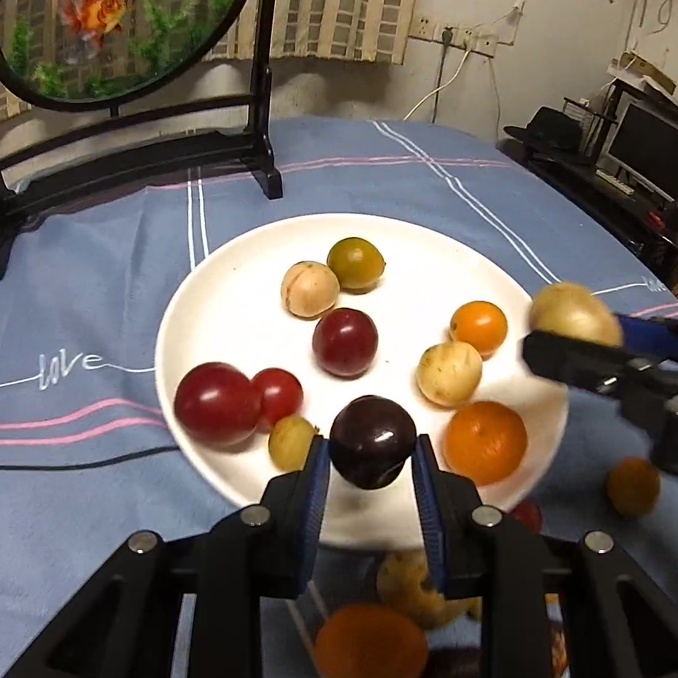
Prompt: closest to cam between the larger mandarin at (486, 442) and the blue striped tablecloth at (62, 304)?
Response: the larger mandarin

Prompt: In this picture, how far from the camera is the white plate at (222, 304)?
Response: 24.2 cm

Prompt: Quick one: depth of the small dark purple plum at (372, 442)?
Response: 10.7 cm

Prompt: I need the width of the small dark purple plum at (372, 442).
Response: 2.5 cm

